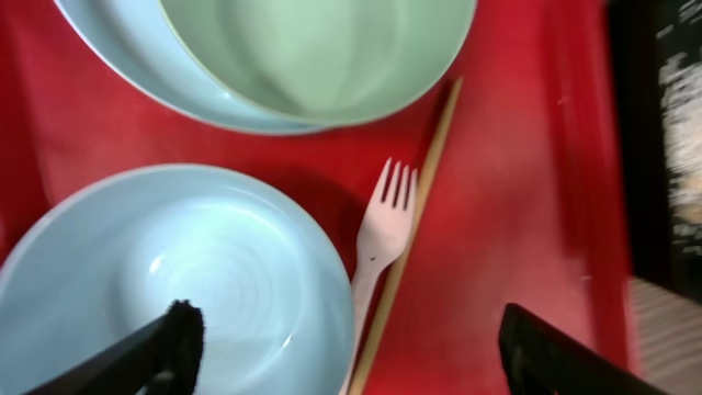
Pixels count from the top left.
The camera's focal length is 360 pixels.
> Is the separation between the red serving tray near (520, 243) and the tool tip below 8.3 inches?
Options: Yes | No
Yes
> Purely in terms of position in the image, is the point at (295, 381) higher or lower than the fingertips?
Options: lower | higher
lower
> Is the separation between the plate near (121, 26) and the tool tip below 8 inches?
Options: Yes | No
Yes
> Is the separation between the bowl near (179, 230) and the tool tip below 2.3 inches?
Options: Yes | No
No
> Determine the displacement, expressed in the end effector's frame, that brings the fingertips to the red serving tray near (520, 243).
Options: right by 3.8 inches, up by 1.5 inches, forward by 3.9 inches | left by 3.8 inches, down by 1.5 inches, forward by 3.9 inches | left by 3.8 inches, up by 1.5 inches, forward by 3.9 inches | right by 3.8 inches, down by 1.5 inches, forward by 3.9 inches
right by 3.8 inches, down by 1.5 inches, forward by 3.9 inches
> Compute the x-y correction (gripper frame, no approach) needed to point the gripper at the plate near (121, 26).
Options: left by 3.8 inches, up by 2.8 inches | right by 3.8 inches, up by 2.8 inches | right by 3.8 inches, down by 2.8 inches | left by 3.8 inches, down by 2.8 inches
left by 3.8 inches, up by 2.8 inches
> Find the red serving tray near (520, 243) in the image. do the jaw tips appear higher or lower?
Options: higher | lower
lower
